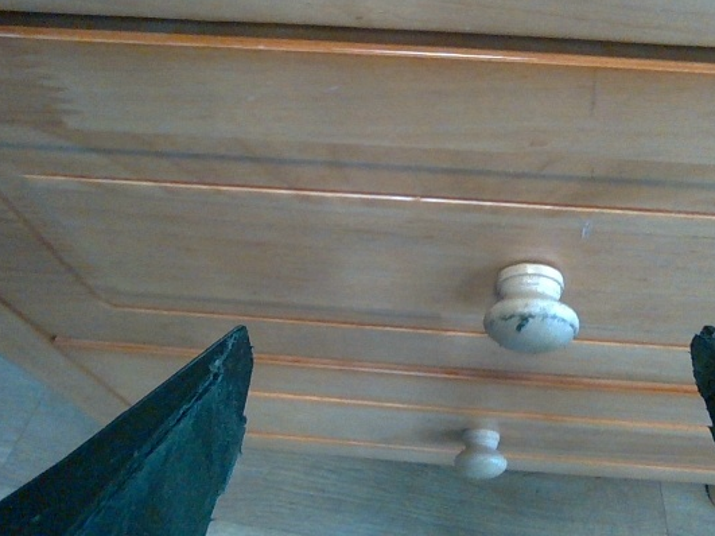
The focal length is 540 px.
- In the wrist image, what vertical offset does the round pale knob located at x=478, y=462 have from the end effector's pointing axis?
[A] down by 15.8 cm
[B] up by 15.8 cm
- A
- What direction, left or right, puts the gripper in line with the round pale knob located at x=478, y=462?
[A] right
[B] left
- A
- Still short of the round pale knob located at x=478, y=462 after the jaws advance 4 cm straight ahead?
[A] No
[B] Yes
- B
